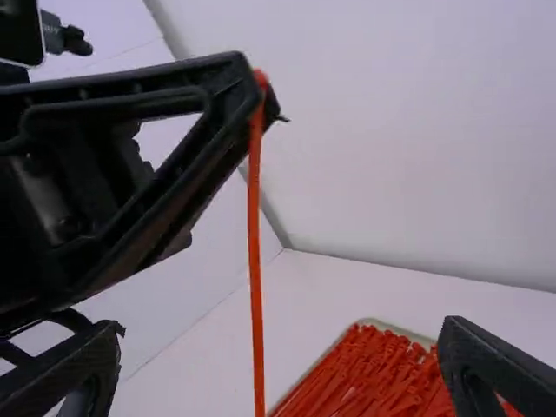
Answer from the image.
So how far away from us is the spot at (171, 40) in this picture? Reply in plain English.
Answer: The distance from the camera to the spot at (171, 40) is 82.4 cm.
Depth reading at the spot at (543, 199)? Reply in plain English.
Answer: In this image, the depth of the spot at (543, 199) is roughly 39.4 cm.
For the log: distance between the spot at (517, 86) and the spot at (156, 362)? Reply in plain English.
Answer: In the real scene, the spot at (517, 86) and the spot at (156, 362) are separated by 79.6 cm, point to point.
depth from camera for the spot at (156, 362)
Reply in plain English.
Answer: In camera coordinates, the spot at (156, 362) has a depth of 74.3 cm.
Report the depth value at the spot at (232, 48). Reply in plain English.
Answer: The distance from the camera to the spot at (232, 48) is 68.2 cm.
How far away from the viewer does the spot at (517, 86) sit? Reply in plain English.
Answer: From the viewpoint of this photo, the spot at (517, 86) is 35.5 cm away.
